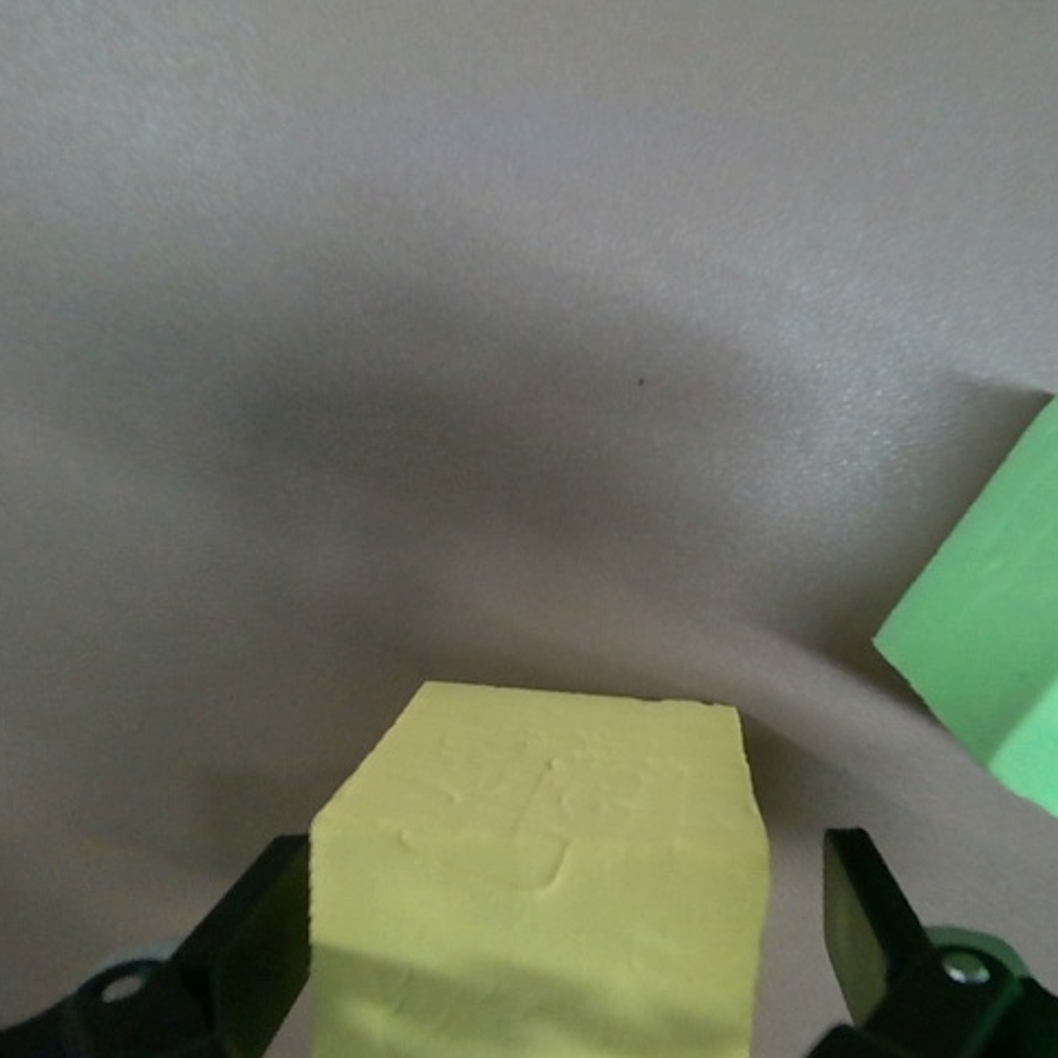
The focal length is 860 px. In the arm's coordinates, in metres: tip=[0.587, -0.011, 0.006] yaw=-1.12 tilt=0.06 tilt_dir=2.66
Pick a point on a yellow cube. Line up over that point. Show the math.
Yellow cube: pixel (547, 884)
Where the gripper would land: (574, 842)
Offset right in the image ≈ 0.002 m
Offset up in the image ≈ 0.020 m (as if seen from straight overhead; perspective puts the point's pixel below the landing spot)
Image right, in the arm's axes = (cos(yaw), sin(yaw)) = (cos(-1.12), sin(-1.12)) = (0.436, -0.900)
Image up, in the arm's axes = (-sin(yaw), cos(yaw)) = (0.900, 0.436)
Move = offset right × image right + offset up × image up = 0.002 × (0.436, -0.900) + 0.020 × (0.900, 0.436) = (0.019, 0.007) m
Target = tip + move = (0.587, -0.011) + (0.019, 0.007) = (0.606, -0.004) m
Distance to move = √(0.019² + 0.007²) = 0.02025 m
Lined up already (within 0.02 m)? 0.02025 ≥ 0.02, so no
